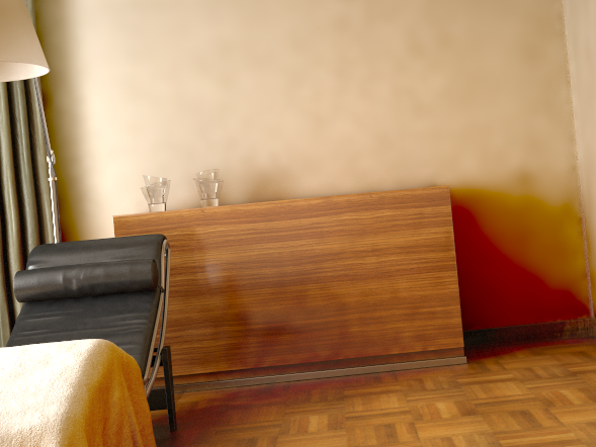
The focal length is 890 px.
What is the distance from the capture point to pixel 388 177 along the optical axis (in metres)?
4.88

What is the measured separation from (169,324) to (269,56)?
154 cm

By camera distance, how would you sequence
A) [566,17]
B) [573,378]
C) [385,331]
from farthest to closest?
1. [566,17]
2. [385,331]
3. [573,378]

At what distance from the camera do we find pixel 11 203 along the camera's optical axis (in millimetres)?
4590

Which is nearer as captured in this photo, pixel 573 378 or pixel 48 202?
pixel 573 378

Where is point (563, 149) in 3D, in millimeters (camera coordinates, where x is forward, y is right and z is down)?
(4840, 1468, -410)

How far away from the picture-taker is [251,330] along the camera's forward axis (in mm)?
4487

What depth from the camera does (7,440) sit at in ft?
7.94

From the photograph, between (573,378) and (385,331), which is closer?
(573,378)

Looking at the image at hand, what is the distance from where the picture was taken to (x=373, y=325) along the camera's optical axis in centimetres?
446

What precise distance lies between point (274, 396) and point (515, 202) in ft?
5.67

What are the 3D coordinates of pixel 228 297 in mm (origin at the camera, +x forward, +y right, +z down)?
(4488, -341, 365)

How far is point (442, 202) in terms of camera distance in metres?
4.44

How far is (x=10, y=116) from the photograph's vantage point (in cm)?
467

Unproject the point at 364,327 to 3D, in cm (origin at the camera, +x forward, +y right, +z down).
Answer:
(447, 33, 51)

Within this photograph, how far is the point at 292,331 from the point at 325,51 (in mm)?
1541

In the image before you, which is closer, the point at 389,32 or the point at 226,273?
the point at 226,273

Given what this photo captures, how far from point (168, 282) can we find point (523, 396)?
160 cm

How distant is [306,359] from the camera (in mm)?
4481

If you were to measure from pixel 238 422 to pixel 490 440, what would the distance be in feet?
3.72

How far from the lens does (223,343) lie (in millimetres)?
4494

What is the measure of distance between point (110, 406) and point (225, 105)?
245cm

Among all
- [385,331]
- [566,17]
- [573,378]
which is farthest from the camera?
[566,17]
